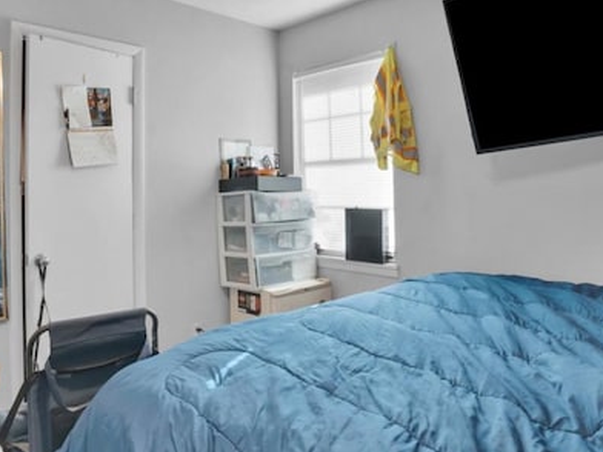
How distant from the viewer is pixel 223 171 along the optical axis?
3.37m

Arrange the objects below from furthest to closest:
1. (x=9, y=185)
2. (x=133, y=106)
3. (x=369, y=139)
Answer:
1. (x=369, y=139)
2. (x=133, y=106)
3. (x=9, y=185)

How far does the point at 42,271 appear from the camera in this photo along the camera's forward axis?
7.94 feet

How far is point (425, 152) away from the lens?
3.06 meters

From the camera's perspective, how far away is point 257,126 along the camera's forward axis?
3660 millimetres

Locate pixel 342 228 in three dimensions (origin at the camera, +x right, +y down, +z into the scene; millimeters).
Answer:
(289, 18, 3597)

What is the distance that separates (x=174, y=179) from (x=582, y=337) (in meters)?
2.38

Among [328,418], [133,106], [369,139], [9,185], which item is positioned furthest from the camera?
[369,139]

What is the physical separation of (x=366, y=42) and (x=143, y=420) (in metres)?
2.90

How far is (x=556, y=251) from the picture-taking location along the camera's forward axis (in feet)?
8.61

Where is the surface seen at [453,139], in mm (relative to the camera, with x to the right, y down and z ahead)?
(881, -512, 2936)

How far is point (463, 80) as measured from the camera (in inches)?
99.9

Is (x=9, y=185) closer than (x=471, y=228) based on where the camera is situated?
Yes

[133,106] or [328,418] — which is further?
[133,106]

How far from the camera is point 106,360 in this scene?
163cm

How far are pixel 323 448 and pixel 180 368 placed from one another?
50 cm

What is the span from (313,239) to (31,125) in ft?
6.62

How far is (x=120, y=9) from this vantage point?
9.26 feet

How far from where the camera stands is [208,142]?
10.9ft

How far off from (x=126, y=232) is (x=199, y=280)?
66 cm

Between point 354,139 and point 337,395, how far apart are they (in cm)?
263

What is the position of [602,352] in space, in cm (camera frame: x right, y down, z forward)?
(90, 38, 154)

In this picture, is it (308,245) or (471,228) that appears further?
(308,245)
